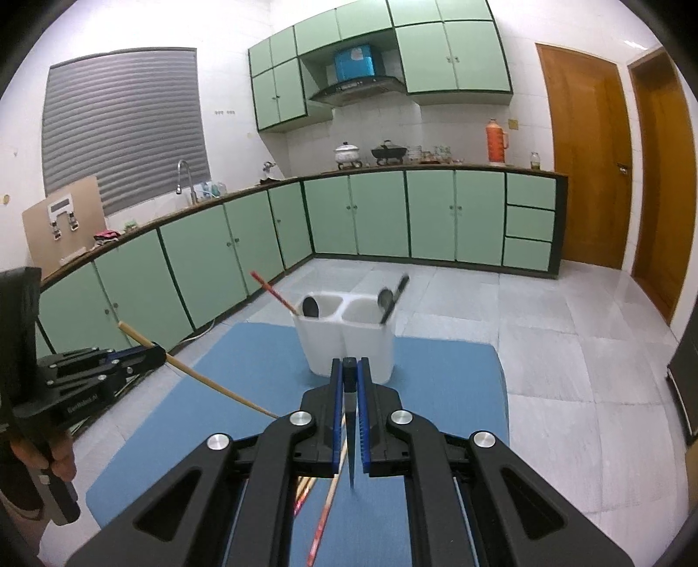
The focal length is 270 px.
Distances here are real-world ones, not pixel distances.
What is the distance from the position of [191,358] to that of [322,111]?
2.38 m

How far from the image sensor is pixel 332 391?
9.2 centimetres

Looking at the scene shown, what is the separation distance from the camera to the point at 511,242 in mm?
1651

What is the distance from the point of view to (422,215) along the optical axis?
74.78 inches

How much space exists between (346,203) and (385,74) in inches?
54.00

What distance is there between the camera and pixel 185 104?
58.43 inches

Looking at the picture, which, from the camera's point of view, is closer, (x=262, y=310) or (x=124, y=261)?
(x=124, y=261)

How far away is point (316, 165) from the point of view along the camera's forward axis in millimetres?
2644

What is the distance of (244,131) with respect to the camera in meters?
2.12

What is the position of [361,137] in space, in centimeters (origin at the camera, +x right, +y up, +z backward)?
(12.4, 155.5, -228.2)

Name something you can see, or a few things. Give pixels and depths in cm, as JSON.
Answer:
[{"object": "black chopstick", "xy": [349, 384], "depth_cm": 11.5}]

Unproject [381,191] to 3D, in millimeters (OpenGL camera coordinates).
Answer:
(250, 819, -1954)

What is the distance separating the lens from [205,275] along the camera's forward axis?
1525 mm

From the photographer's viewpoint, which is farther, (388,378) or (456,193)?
(456,193)

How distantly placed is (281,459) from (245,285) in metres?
1.92

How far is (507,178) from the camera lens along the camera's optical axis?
4.765 feet

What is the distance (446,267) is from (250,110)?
2429 mm

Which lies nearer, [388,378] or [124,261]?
[388,378]
